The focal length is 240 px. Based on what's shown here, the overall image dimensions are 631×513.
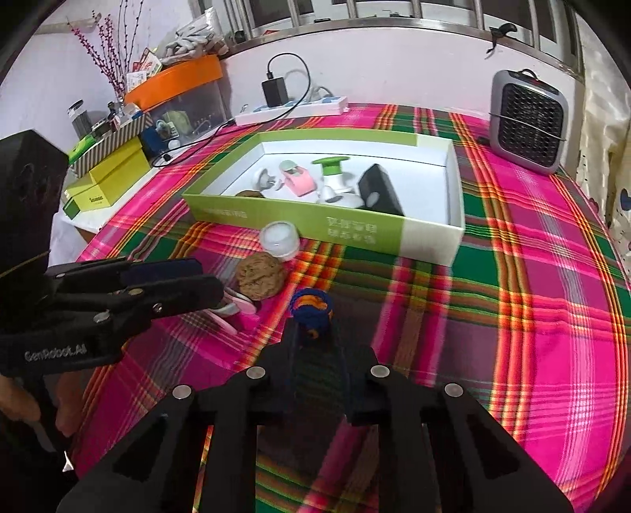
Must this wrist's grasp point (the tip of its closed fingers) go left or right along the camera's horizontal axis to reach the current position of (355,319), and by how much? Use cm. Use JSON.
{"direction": "right", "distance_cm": 2.3}

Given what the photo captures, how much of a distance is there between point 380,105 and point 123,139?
0.57 meters

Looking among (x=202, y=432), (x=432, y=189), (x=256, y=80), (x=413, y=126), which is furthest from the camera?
(x=256, y=80)

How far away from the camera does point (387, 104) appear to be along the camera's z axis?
0.44 m

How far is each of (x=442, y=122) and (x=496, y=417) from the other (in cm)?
44.9

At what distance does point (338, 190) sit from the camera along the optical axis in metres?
0.19

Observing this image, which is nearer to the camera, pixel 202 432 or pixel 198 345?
pixel 202 432

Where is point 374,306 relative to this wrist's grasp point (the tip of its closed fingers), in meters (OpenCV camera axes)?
(0.034, -0.012, 0.010)

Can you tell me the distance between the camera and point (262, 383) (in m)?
0.07

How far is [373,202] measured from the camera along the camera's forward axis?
16.8 centimetres

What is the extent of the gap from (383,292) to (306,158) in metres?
0.21

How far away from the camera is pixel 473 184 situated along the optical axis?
0.668 feet

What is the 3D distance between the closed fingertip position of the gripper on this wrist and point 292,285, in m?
0.04

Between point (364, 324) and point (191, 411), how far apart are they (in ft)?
0.33

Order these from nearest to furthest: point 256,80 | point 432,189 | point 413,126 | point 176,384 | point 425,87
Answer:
point 176,384 → point 432,189 → point 413,126 → point 425,87 → point 256,80

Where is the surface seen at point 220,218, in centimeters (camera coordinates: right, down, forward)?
(-8.7, -4.3, 21.2)

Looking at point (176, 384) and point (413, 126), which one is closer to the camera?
point (176, 384)

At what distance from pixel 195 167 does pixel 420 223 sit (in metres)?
0.37

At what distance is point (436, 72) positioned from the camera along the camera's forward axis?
341 mm

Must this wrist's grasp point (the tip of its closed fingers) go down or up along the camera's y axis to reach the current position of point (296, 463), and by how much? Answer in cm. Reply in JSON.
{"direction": "down", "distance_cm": 6.0}

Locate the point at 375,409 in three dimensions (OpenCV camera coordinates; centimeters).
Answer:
(1.9, 4.5, 6.4)

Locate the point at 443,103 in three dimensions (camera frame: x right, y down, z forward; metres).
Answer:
(0.283, -0.354, 0.387)

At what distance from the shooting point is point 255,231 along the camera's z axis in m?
0.20

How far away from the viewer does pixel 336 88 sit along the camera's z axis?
1.507 ft

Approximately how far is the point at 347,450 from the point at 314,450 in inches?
0.63

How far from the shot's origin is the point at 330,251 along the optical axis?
173 millimetres

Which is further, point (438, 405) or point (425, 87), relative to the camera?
point (425, 87)
